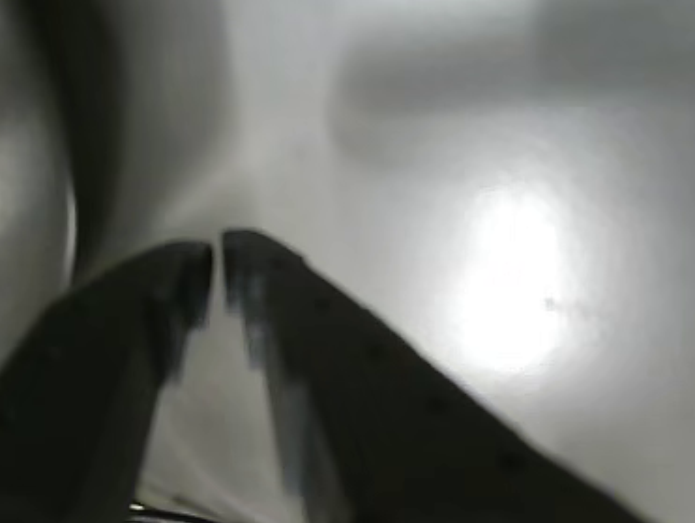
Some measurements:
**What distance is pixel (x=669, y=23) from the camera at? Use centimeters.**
10.2

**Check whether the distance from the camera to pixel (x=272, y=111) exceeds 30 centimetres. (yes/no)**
no

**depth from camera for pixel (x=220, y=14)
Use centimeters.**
14.1

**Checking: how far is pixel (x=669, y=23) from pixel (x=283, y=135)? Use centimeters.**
7.6

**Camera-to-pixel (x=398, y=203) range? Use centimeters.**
14.7

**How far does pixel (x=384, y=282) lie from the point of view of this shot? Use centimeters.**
16.0

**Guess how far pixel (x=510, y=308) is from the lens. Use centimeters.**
14.8

